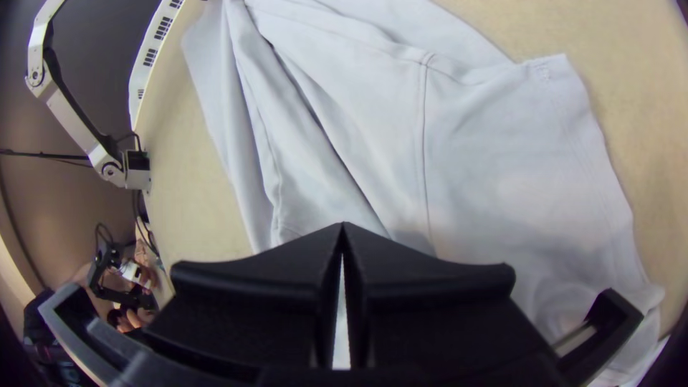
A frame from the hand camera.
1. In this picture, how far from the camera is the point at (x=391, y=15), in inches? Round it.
6 inches
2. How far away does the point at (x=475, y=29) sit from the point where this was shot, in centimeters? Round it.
11 centimeters
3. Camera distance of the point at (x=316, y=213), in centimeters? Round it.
15 centimeters
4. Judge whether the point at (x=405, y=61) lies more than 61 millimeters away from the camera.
yes
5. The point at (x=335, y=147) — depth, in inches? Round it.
6 inches
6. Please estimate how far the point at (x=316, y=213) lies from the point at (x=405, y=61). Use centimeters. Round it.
11 centimeters
